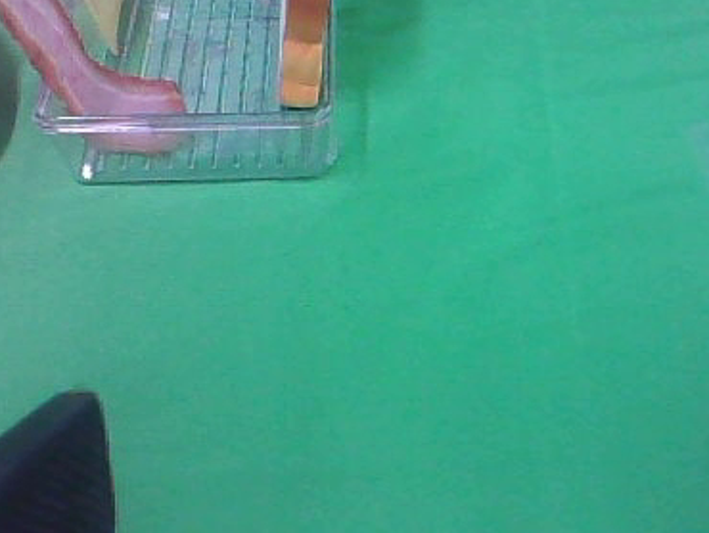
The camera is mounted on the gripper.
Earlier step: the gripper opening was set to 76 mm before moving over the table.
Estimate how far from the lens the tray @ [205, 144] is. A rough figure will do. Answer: approx. 0.45 m
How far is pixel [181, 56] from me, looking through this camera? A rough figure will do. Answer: approx. 0.50 m
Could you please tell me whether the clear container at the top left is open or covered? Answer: It's open at the top.
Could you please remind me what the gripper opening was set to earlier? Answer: The gripper opening was set to 76 mm.
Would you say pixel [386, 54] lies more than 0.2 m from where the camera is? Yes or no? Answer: yes
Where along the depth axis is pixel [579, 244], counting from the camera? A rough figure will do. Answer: approx. 0.43 m
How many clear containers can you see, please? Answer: Just one.
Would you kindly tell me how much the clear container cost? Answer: Sorry, the photo can't show its price.
